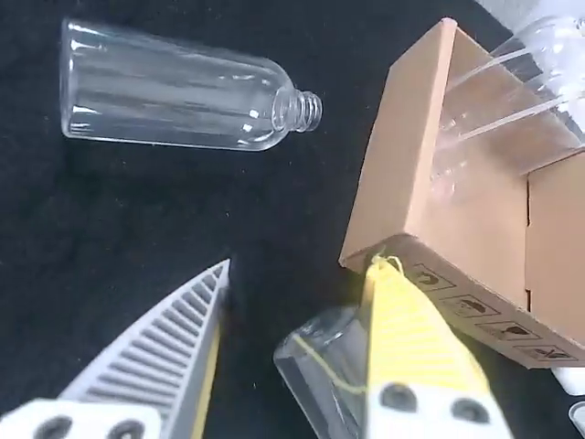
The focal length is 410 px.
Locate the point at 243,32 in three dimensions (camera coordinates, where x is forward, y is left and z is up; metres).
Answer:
(0.231, 0.022, 0.100)

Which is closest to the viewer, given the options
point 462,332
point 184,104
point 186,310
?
point 186,310

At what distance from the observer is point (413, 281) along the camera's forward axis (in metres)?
0.199

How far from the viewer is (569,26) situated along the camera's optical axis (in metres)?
0.211

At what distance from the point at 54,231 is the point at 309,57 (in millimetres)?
170

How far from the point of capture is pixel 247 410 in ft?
0.554

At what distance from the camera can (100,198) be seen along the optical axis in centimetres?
16.7

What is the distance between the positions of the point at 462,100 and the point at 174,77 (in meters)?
0.201

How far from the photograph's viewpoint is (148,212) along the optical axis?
175 mm

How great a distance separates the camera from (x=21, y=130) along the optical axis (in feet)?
0.530

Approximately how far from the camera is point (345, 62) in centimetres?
26.2

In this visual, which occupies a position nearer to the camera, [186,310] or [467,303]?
[186,310]

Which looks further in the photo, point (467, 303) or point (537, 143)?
point (537, 143)

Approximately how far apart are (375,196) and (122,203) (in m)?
0.119

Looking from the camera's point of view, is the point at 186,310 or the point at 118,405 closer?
the point at 118,405

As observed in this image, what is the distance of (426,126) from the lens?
0.200m

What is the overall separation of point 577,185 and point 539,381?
0.135 m

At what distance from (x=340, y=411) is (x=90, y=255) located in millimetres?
111

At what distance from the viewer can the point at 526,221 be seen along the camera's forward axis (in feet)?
1.007

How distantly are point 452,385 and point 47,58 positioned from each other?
7.45 inches

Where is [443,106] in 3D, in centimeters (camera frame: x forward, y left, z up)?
(28.3, -10.9, 7.3)

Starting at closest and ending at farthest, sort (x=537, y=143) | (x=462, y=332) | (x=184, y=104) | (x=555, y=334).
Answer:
(x=184, y=104) → (x=555, y=334) → (x=462, y=332) → (x=537, y=143)

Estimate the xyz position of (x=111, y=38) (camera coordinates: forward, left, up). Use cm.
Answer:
(14.9, 6.2, 6.2)
